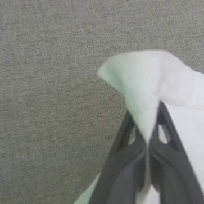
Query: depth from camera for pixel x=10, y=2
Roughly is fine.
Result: approx. 8 inches
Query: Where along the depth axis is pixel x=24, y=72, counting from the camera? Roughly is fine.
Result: approx. 7 inches
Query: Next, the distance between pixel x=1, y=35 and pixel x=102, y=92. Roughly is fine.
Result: approx. 3 inches
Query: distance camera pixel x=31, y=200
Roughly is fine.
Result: approx. 7 inches
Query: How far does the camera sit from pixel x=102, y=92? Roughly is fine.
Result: approx. 7 inches
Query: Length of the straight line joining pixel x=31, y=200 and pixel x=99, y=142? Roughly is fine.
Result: approx. 2 inches
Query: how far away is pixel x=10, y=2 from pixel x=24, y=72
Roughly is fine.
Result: approx. 2 inches
